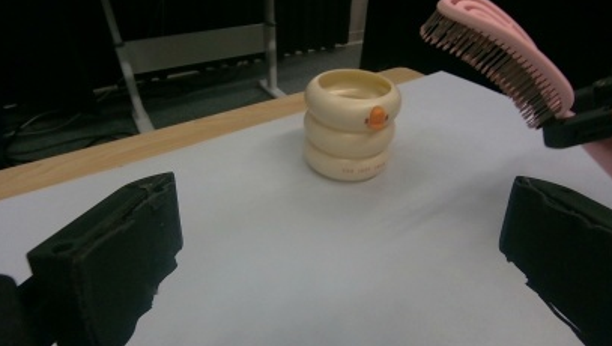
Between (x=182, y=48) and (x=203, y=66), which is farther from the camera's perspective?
(x=203, y=66)

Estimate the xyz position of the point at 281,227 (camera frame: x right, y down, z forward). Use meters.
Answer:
(-0.023, 0.053, 0.314)

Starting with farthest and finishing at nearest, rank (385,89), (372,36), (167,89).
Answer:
(167,89) > (372,36) > (385,89)

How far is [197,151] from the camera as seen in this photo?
0.410 m

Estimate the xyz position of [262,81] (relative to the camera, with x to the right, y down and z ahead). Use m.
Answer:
(-0.268, -0.561, 2.021)

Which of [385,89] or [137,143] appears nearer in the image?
[385,89]

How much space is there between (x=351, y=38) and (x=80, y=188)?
2627 mm

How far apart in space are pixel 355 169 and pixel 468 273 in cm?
14.5

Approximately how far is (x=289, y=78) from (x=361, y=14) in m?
0.923

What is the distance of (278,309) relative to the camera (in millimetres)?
248

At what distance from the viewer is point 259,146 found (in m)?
0.421

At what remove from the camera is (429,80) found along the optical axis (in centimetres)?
61.6

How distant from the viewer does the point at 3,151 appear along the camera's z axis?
1.441 meters

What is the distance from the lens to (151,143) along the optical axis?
1.487ft

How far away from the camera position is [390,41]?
141.5 centimetres

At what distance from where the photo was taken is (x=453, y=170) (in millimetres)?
396

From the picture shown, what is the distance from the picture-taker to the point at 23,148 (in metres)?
1.488

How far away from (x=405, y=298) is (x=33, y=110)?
1921 mm

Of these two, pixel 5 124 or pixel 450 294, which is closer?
pixel 450 294

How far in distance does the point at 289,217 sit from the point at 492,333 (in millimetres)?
193

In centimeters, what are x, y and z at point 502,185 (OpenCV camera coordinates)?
(22.9, 1.5, 37.5)

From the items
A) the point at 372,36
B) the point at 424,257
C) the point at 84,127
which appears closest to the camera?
the point at 424,257

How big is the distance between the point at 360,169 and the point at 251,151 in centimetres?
14.3
